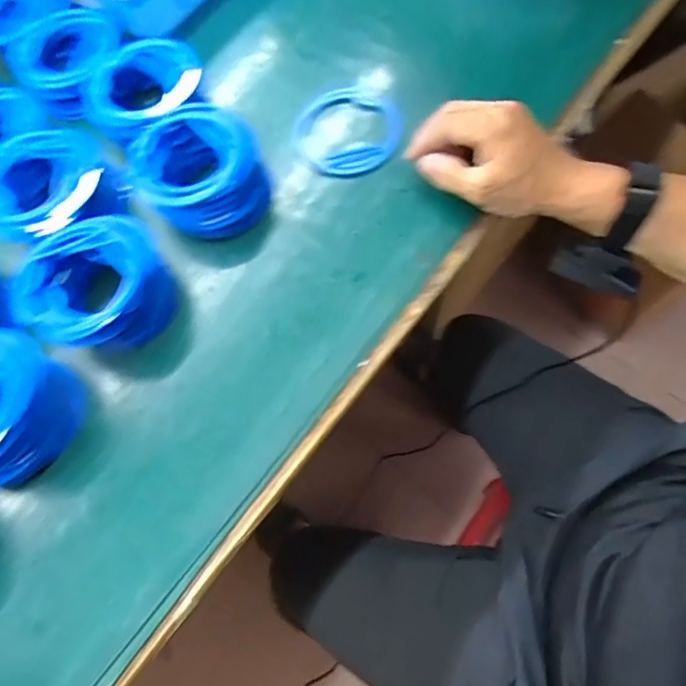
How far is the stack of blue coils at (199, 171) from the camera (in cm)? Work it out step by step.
Endpoints: (127, 172), (268, 173)
Actual span ~ 12.3 cm
Span in pixels = sqrt((268 - 127)**2 + (173 - 172)**2) = 141 px
Focal length ~ 510 px
Depth = focal length * actual span / span in pixels = 510 * 12.3 / 141 = 44.5 cm
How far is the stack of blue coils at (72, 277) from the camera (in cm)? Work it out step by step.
Endpoints: (9, 285), (178, 285)
Actual span ~ 13.8 cm
Span in pixels = 178 - 9 = 169 px
Depth = focal length * actual span / span in pixels = 510 * 13.8 / 169 = 41.6 cm
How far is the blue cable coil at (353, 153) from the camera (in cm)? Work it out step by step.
Endpoints: (293, 132), (402, 132)
Actual span ~ 10.2 cm
Span in pixels = 402 - 293 = 109 px
Depth = focal length * actual span / span in pixels = 510 * 10.2 / 109 = 47.7 cm
